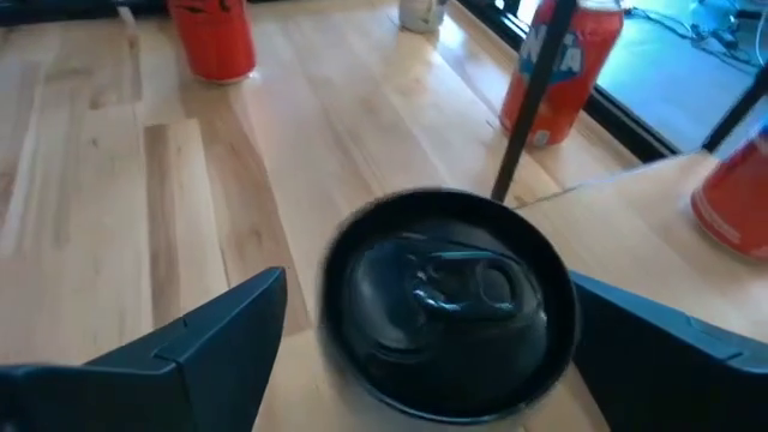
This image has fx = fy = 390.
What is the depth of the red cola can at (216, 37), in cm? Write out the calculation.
True span: about 6.1 cm
Endpoints: (182, 45), (249, 31)
Apparent span = sqrt((249 - 182)^2 + (45 - 31)^2) = 68 px
Distance = focal length * true span / apparent span = 390 * 6.1 / 68 = 35.0 cm
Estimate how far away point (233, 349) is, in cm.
7.4
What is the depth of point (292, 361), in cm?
22.4
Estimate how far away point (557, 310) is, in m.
0.09
